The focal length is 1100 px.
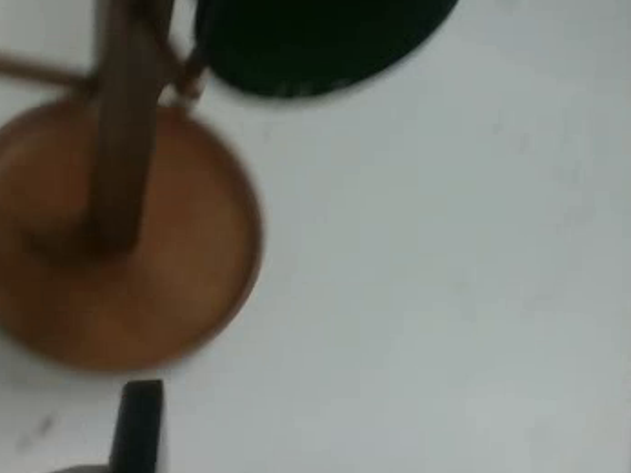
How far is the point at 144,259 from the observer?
1.743 ft

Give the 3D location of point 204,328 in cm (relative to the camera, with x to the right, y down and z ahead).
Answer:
(-5.3, 4.4, 52.3)

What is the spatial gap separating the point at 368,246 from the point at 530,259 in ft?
0.282

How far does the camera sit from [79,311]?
0.513 metres

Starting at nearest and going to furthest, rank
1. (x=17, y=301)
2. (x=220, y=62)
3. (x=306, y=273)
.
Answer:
(x=220, y=62)
(x=17, y=301)
(x=306, y=273)

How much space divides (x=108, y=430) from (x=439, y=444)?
156mm

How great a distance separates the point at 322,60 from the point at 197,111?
0.711 ft

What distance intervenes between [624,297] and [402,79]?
16.5 cm

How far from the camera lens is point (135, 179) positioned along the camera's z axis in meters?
0.465

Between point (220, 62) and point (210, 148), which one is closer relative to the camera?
point (220, 62)

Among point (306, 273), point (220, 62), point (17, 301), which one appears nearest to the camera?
point (220, 62)

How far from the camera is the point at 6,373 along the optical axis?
1.651 feet

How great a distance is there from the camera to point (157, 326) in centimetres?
51.9

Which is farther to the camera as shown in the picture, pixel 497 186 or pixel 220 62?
pixel 497 186

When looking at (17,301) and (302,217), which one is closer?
(17,301)

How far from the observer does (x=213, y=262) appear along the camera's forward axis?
21.19 inches

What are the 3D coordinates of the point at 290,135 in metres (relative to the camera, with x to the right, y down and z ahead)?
(-0.014, -0.054, 0.586)

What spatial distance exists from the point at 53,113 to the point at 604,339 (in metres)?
0.301

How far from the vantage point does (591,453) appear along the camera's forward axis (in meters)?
0.546

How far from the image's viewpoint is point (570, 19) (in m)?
0.655

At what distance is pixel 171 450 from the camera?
0.504 meters

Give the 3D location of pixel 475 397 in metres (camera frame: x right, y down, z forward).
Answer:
(0.077, 0.078, 0.546)

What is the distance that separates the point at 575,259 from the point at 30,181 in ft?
0.933
